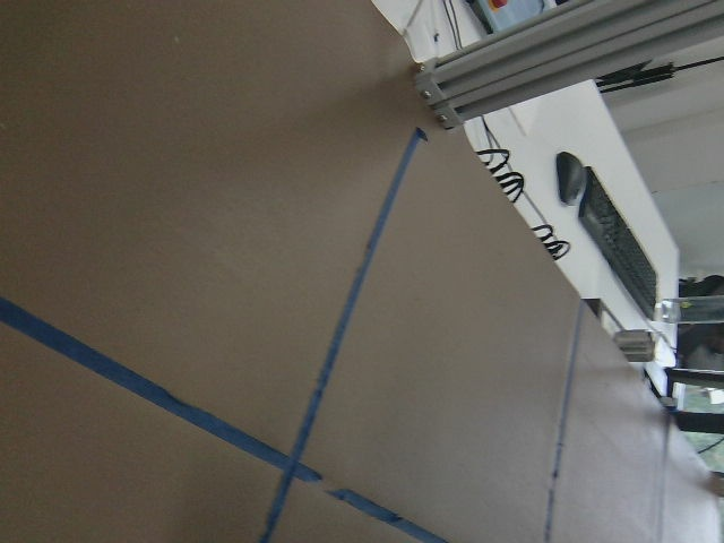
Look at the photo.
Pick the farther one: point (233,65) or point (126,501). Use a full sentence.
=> Of point (233,65) and point (126,501), the one farther from the camera is point (233,65).
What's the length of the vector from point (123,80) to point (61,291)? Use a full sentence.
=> The direct distance between point (123,80) and point (61,291) works out to 13.3 centimetres.
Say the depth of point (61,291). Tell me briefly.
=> The depth at point (61,291) is 28.3 centimetres.
